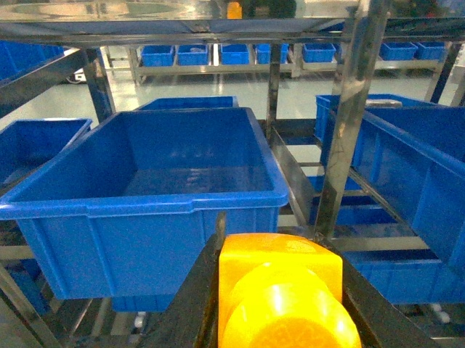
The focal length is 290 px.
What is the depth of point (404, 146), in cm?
56.8
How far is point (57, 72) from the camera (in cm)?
88.0
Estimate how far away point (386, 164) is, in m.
0.65
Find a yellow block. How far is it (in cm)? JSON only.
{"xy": [280, 283], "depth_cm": 6.7}
